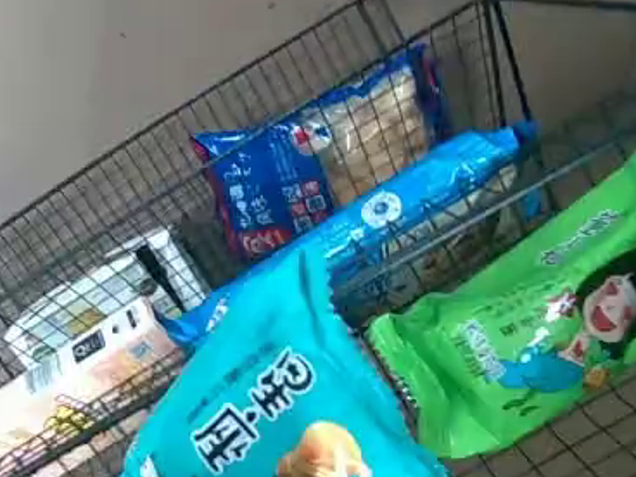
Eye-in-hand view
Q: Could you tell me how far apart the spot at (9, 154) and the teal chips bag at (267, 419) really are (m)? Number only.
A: 0.484
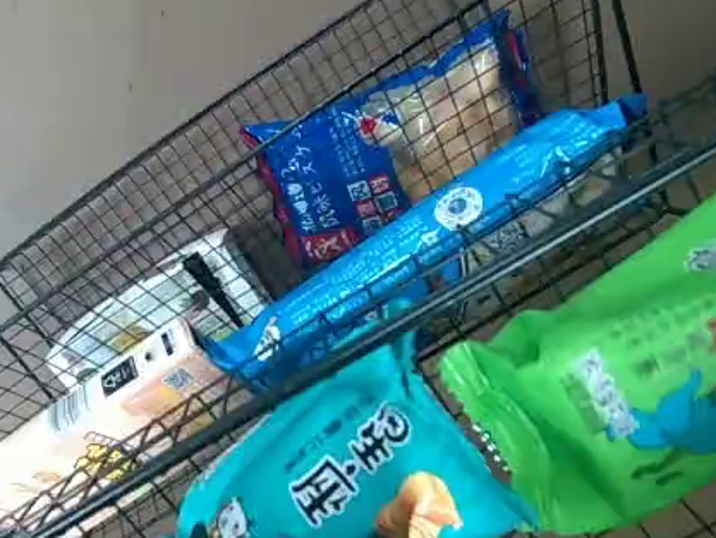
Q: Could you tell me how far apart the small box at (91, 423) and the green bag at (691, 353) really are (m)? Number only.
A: 0.274
